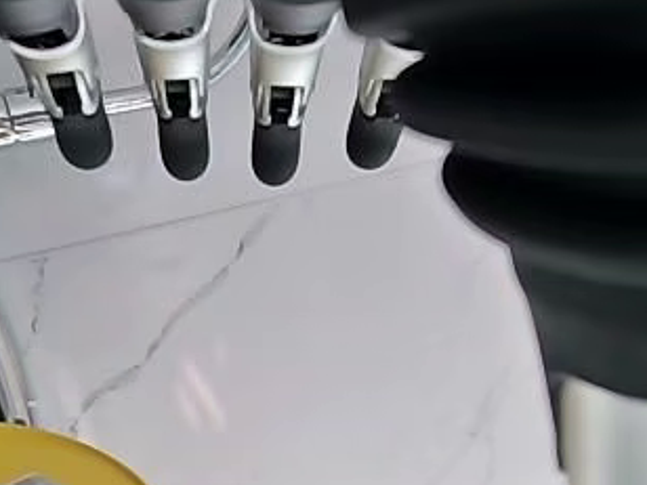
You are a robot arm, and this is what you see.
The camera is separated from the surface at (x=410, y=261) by 0.784 m.
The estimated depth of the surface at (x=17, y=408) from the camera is 0.569 m.
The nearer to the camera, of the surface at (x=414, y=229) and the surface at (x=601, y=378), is the surface at (x=601, y=378).
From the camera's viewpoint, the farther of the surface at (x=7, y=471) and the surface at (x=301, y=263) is the surface at (x=301, y=263).
